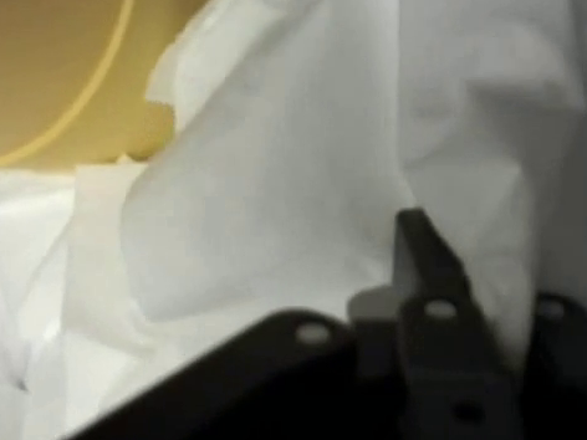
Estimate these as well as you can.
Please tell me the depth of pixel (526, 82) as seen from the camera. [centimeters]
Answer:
15.0 centimeters
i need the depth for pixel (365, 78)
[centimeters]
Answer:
15.7 centimeters
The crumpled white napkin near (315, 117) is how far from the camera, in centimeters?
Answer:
15.8 centimeters
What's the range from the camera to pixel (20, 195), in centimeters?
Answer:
26.1 centimeters
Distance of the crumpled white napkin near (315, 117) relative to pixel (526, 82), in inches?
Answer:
1.4 inches
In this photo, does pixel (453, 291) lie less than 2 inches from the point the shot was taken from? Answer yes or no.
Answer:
no
